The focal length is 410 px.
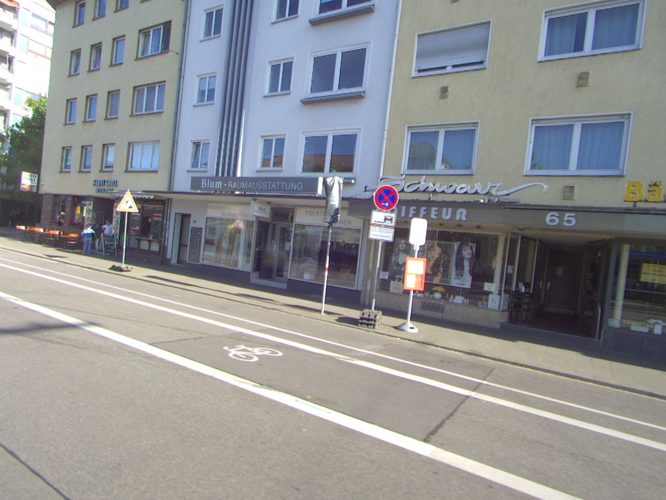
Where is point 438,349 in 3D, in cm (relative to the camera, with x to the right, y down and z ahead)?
(215, 196, 838)

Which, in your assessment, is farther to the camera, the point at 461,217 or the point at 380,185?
the point at 380,185

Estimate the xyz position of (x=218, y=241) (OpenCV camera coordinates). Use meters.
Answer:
(-4.85, -0.35, 17.29)

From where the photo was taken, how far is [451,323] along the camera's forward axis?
1154 cm

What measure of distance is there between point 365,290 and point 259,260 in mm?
5328

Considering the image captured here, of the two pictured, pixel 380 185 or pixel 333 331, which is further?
pixel 380 185

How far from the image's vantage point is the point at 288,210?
16.2m

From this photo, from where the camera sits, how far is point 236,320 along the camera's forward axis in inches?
339

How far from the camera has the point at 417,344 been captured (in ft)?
28.4

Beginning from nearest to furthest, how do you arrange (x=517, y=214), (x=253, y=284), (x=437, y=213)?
1. (x=517, y=214)
2. (x=437, y=213)
3. (x=253, y=284)

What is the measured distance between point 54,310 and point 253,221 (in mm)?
9747

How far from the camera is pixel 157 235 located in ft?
63.5

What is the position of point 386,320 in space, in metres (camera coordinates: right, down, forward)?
(1.43, 1.80, 10.99)

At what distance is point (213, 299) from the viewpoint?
37.8ft

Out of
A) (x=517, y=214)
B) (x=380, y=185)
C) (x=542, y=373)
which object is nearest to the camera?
(x=542, y=373)

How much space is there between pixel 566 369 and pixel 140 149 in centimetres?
1995

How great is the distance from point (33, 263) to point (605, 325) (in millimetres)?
18676

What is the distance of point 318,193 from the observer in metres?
12.9

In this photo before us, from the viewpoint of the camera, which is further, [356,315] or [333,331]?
[356,315]

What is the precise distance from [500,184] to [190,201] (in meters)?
12.9

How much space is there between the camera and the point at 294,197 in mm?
13176

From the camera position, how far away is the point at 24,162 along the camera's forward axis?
35.6 m

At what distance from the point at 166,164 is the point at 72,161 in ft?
27.9
